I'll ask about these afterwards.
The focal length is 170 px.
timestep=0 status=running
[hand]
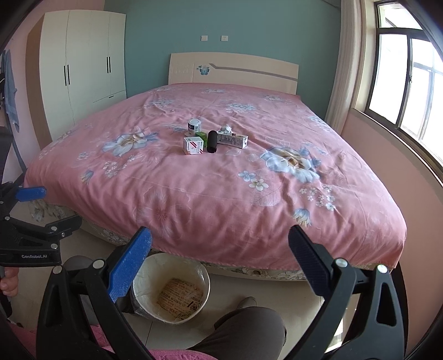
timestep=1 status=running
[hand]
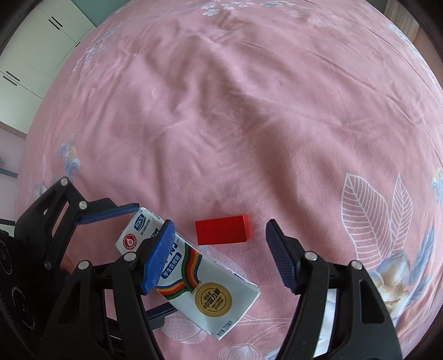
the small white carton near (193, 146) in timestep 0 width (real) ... 6.4cm
